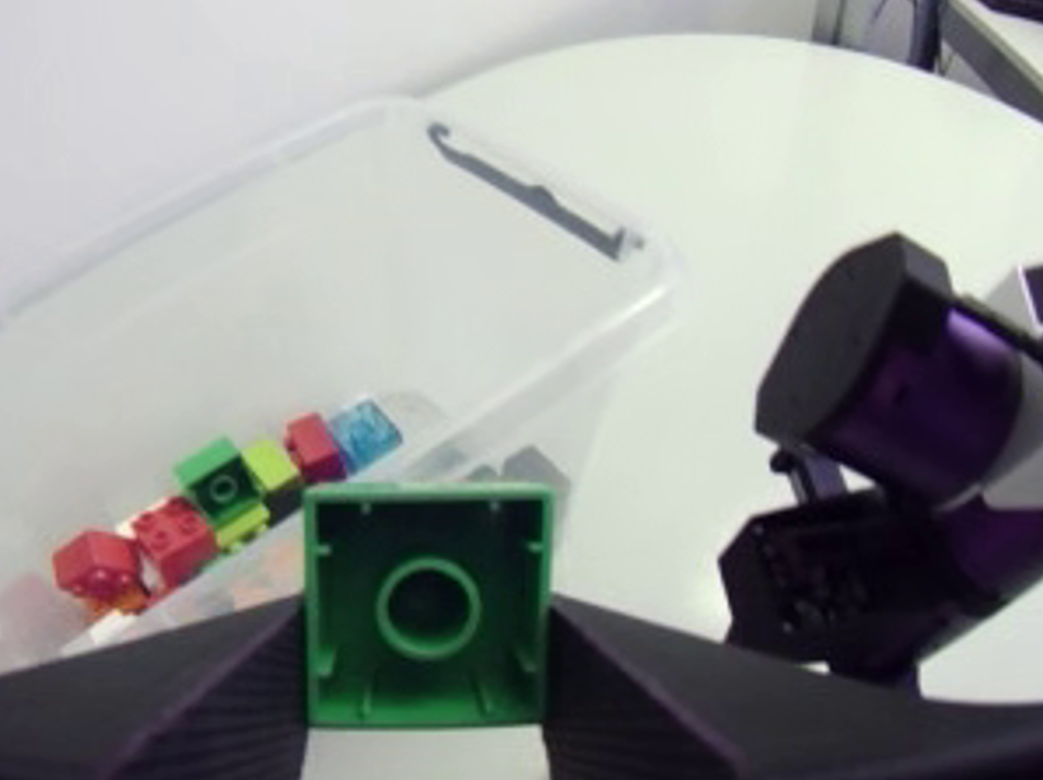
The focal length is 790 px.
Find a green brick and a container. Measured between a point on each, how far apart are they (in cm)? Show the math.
Green brick: at (432, 550), depth ≈ 10.2 cm
Container: at (383, 267), depth ≈ 41.1 cm
Gap across the image ≈ 9.3 cm
Depth gap = 41.1 - 10.2 = 30.9 cm
Total distance = √(gap across the image² + depth gap²) = √(9.3² + 30.9²) = 32.3 cm
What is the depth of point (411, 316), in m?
0.442
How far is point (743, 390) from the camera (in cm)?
45.7
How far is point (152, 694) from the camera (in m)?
0.059
